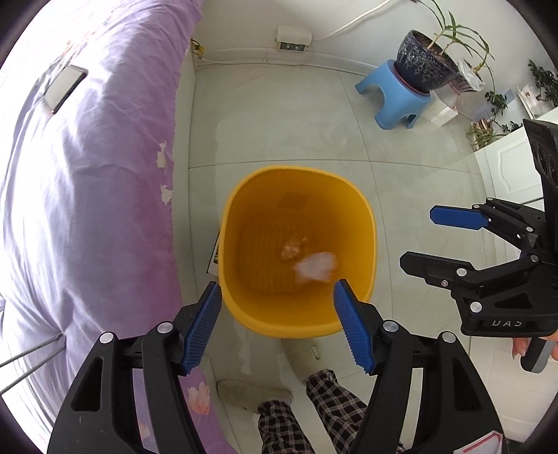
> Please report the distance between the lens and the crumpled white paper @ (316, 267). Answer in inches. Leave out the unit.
16.7
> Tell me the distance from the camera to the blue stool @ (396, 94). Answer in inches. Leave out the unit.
24.6
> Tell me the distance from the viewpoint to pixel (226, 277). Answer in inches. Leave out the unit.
10.2
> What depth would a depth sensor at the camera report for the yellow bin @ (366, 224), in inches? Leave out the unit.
11.6
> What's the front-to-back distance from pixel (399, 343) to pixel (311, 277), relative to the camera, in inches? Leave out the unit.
14.8
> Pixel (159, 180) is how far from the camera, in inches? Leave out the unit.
9.2
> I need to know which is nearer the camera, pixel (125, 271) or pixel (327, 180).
pixel (125, 271)
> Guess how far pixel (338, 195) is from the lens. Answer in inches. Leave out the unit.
12.5
